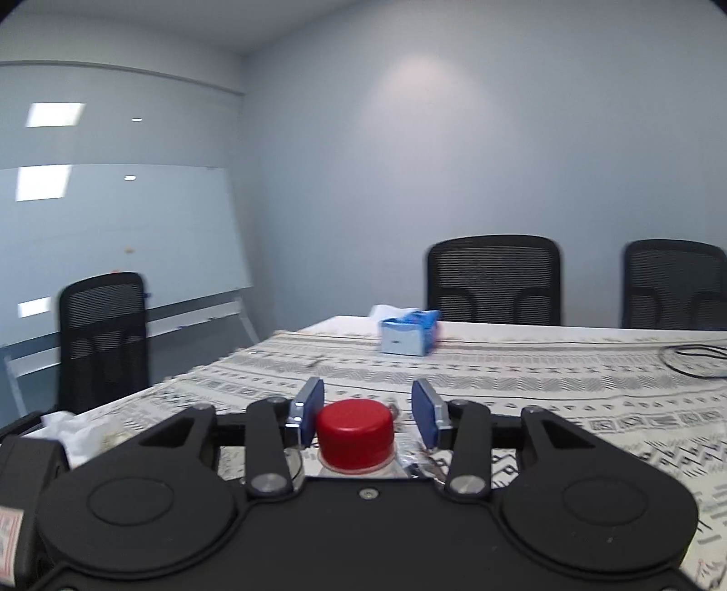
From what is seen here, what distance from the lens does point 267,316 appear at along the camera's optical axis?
2.356 m

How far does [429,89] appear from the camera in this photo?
1.566m

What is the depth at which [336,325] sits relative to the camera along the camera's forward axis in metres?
1.023

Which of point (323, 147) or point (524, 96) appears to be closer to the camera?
point (524, 96)

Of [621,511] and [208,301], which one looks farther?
[208,301]

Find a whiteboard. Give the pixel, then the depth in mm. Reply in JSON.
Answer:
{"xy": [118, 237], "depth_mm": 1442}

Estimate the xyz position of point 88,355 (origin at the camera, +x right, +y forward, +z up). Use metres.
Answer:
(-0.895, 0.802, -0.153)

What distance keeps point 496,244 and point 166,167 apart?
1.933 metres

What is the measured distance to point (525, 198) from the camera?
1458 mm

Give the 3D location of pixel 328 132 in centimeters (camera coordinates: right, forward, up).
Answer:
(-25.5, 190.5, 107.7)

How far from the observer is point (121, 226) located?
1459mm

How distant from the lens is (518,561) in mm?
37

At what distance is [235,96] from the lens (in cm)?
218.1

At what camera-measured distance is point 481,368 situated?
0.613 m

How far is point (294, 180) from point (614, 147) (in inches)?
73.88

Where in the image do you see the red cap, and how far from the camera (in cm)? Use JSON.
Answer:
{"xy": [356, 432], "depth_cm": 10.8}

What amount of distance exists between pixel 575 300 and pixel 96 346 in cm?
194.4

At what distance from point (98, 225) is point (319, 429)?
1.932 metres

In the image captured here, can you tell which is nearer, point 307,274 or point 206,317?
point 206,317
